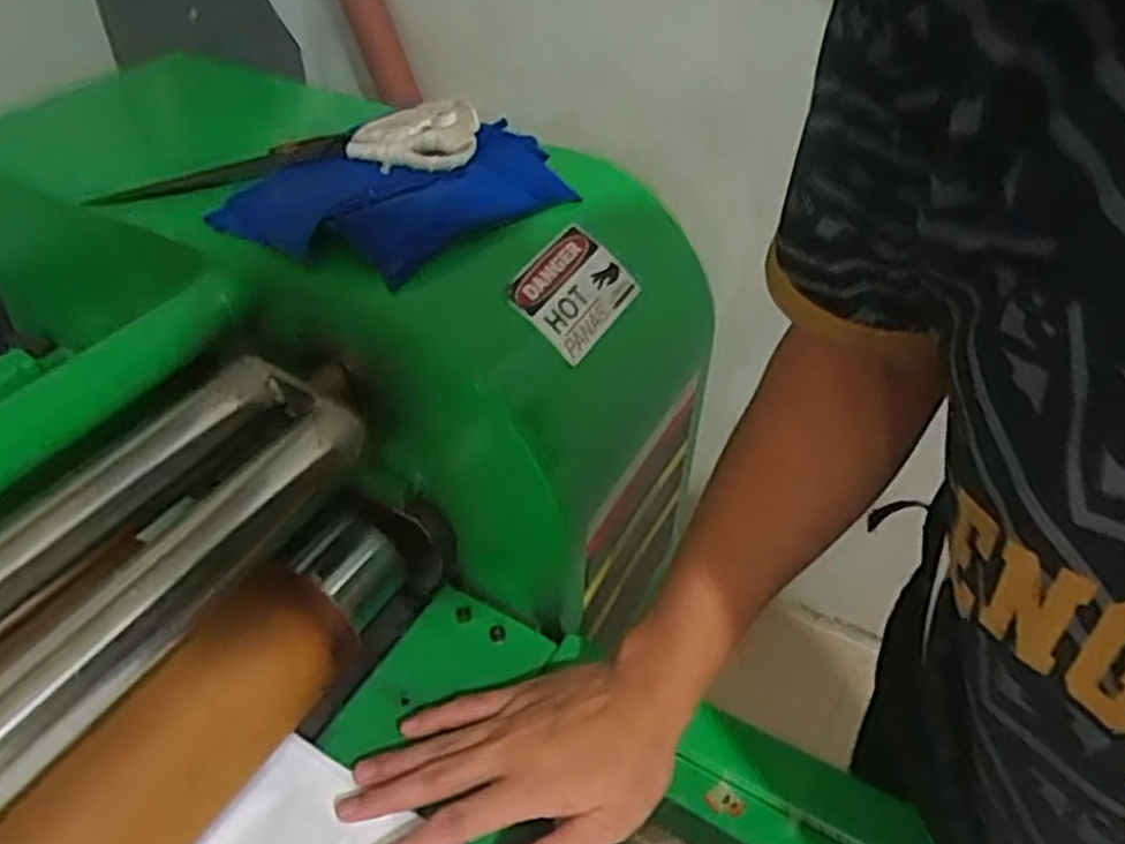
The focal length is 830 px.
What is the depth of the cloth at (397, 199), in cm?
61.2
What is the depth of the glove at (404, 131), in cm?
64.6
